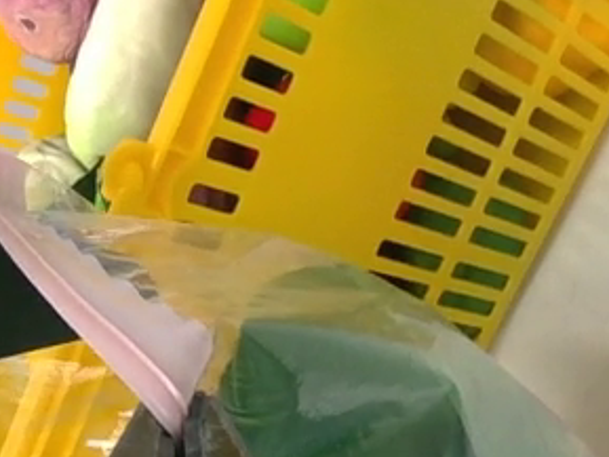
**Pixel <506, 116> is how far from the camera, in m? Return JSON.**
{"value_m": 0.411}

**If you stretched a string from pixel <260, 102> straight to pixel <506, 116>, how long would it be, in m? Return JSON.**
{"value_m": 0.128}

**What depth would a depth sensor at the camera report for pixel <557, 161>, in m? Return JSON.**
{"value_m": 0.445}

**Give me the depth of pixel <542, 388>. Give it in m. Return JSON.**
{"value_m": 0.447}

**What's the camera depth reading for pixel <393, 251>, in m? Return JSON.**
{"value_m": 0.414}

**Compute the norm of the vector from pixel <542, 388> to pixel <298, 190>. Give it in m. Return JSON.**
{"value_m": 0.171}

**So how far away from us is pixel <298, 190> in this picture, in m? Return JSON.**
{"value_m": 0.362}

